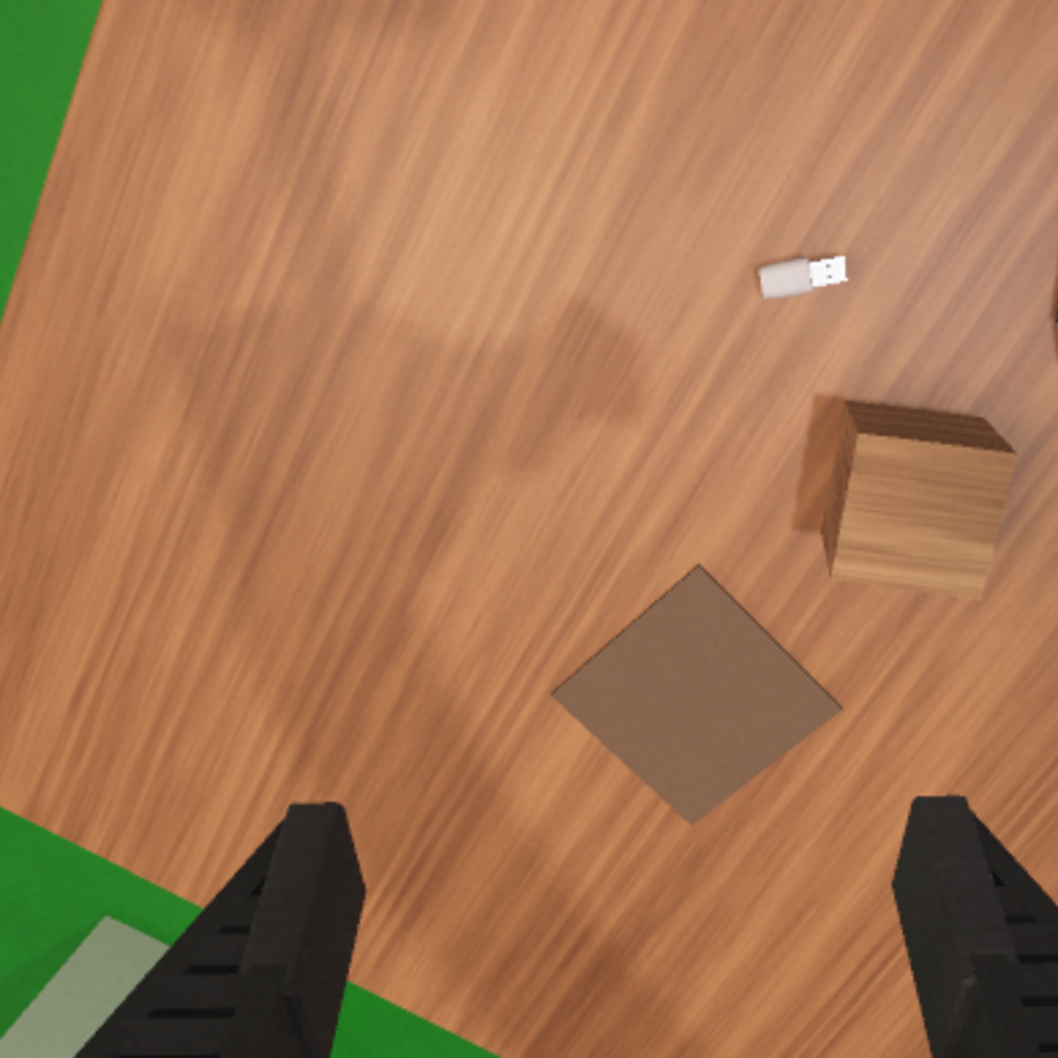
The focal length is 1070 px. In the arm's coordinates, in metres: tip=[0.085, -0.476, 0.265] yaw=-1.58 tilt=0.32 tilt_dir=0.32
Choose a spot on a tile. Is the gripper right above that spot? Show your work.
Tile: at (696, 696)
Where the gripper would land: (709, 377)
Gap right in the image ≈ -0.003 m
Gap up in the image ≈ -0.131 m
Image right, in the arm's axes = (cos(yaw), sin(yaw)) = (cos(-1.58), sin(-1.58)) = (-0.009, -1.000)
Image up, in the arm's axes = (-sin(yaw), cos(yaw)) = (1.000, -0.009)
Move = gap right * image right + gap up * image up = -0.003 * (-0.009, -1.000) + (-0.131) * (1.000, -0.009) = (-0.131, 0.004) m
New position = tip + move = (0.085, -0.476) + (-0.131, 0.004) = (-0.046, -0.472) m
Distance to move = sqrt((-0.131)^2 + 0.004^2) = 0.131 m
Lined up (within 0.02 m)? 0.131 >= 0.02, so no
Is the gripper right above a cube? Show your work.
Cube: at (914, 500)
Where the gripper would land: (709, 377)
Gap right in the image ≈ 0.070 m
Gap up in the image ≈ -0.030 m
Image right, in the arm's axes = (cos(yaw), sin(yaw)) = (cos(-1.58), sin(-1.58)) = (-0.009, -1.000)
Image up, in the arm's axes = (-sin(yaw), cos(yaw)) = (1.000, -0.009)
Move = gap right * image right + gap up * image up = 0.070 * (-0.009, -1.000) + (-0.030) * (1.000, -0.009) = (-0.031, -0.070) m
New position = tip + move = (0.085, -0.476) + (-0.031, -0.070) = (0.054, -0.546) m
Distance to move = sqrt((-0.031)^2 + (-0.070)^2) = 0.077 m
Lined up (within 0.02 m)? 0.077 >= 0.02, so no
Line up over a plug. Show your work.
Plug: at (800, 276)
Where the gripper would land: (709, 377)
Gap right in the image ≈ 0.032 m
Gap up in the image ≈ 0.036 m
Image right, in the arm's axes = (cos(yaw), sin(yaw)) = (cos(-1.58), sin(-1.58)) = (-0.009, -1.000)
Image up, in the arm's axes = (-sin(yaw), cos(yaw)) = (1.000, -0.009)
Move = gap right * image right + gap up * image up = 0.032 * (-0.009, -1.000) + 0.036 * (1.000, -0.009) = (0.036, -0.032) m
New position = tip + move = (0.085, -0.476) + (0.036, -0.032) = (0.121, -0.508) m
Distance to move = sqrt(0.036^2 + (-0.032)^2) = 0.048 m
Lined up before the move (within 0.02 m)? 0.048 >= 0.02, so no
